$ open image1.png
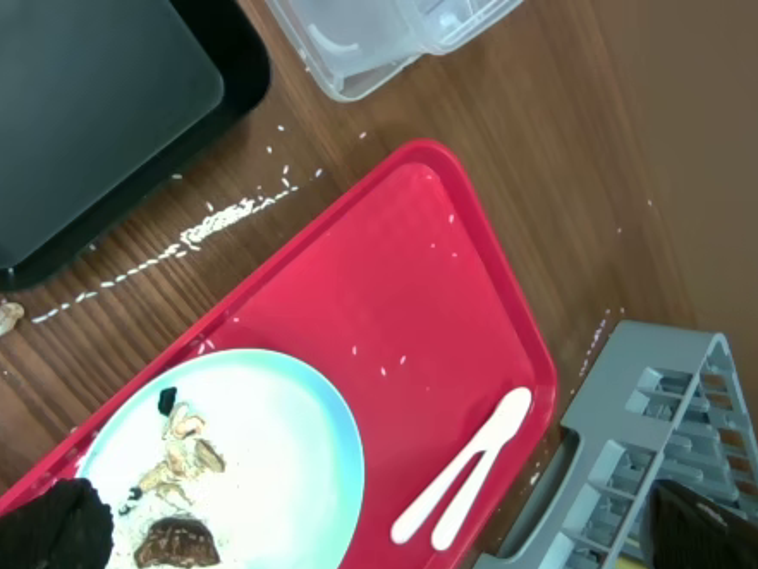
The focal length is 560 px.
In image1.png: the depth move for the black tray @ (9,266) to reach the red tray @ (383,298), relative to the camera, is farther
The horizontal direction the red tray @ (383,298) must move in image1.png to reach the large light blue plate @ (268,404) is left.
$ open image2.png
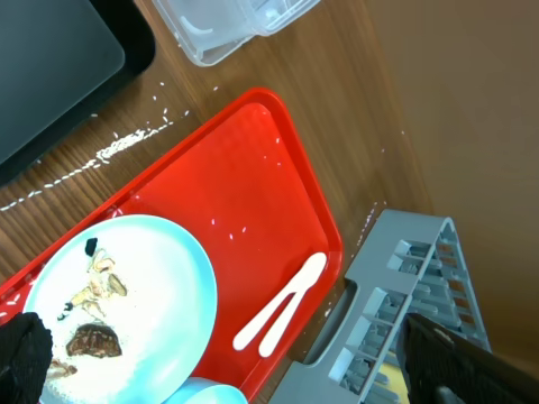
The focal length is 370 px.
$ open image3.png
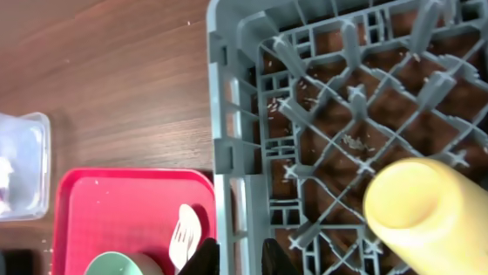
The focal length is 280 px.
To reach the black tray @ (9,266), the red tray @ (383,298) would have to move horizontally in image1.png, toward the left.
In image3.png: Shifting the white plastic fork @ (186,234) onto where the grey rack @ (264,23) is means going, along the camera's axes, 8.8cm to the right, 22.9cm up and 5.6cm back.
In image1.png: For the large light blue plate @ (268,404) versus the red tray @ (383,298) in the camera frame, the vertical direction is down.
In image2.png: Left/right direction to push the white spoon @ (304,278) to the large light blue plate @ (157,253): left.
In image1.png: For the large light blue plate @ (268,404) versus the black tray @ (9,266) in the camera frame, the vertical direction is down.
